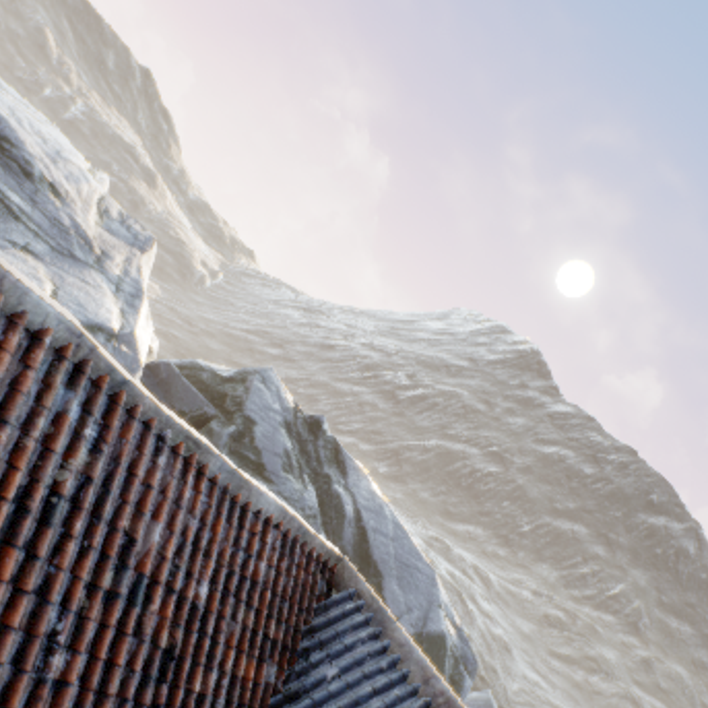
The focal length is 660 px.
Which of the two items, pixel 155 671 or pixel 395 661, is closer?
pixel 155 671

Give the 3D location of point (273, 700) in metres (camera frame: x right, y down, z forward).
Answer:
(-0.78, 3.36, 5.92)

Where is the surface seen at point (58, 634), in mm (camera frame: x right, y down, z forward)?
(-1891, 1808, 3960)

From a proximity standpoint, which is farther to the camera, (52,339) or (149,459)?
(149,459)

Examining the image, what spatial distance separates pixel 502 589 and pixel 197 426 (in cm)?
5448

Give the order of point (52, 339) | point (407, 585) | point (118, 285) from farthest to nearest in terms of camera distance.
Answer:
point (407, 585), point (118, 285), point (52, 339)

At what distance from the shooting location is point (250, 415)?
22536 mm

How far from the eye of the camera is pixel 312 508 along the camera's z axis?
70.0 feet

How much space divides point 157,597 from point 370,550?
17981 mm

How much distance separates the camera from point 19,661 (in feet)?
12.1

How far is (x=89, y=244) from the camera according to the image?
20198 mm

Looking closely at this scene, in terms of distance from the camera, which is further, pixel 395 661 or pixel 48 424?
pixel 395 661

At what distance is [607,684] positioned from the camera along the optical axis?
195 ft

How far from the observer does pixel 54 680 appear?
154 inches

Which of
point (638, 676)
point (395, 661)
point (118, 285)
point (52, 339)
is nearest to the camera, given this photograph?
point (52, 339)

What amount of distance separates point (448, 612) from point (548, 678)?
37.8 meters

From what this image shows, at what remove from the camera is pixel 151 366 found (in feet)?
75.9

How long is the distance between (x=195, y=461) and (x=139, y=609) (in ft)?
4.29

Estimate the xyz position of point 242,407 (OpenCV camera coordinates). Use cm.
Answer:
(-388, 202, 2279)

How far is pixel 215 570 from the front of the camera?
5.56 m

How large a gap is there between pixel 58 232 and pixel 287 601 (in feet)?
53.0

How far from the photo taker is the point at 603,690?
58.2 meters

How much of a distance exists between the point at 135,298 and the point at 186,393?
390 centimetres
